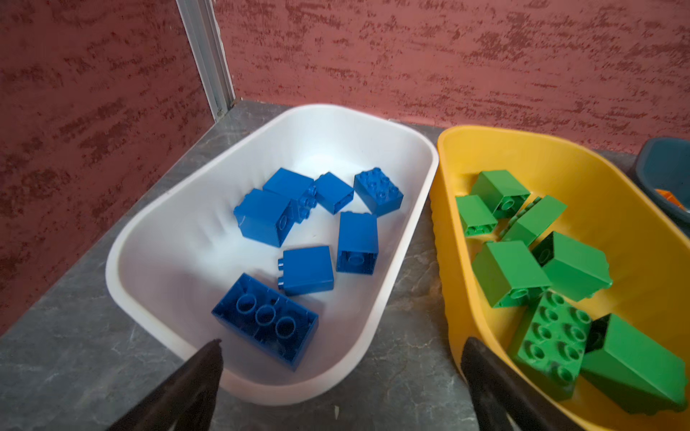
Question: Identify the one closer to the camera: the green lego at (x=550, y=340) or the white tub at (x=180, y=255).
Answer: The green lego.

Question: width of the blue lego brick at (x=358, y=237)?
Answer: 1.2 inches.

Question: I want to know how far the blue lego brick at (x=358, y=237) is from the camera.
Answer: 7.7 inches.

